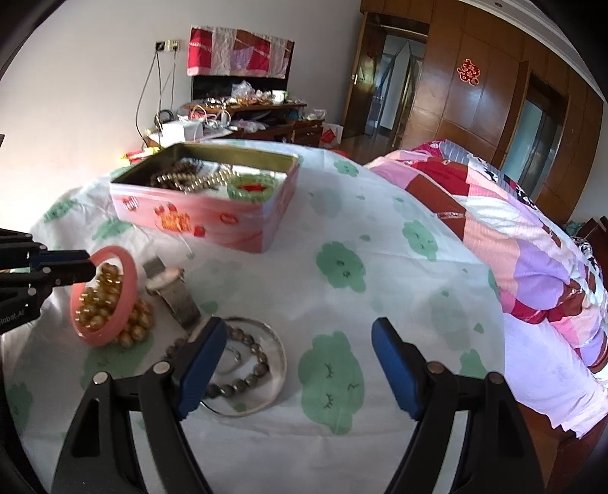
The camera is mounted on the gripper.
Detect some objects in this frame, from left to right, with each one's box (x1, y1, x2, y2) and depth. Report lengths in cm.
- pink rectangular tin box: [110, 144, 299, 253]; 19.0 cm
- silver wristwatch: [143, 256, 201, 334]; 13.6 cm
- white box: [160, 120, 203, 147]; 94.4 cm
- dark bead bracelet: [166, 326, 269, 399]; 11.3 cm
- silver bangle: [200, 316, 287, 418]; 15.5 cm
- green bangle: [227, 174, 279, 203]; 27.5 cm

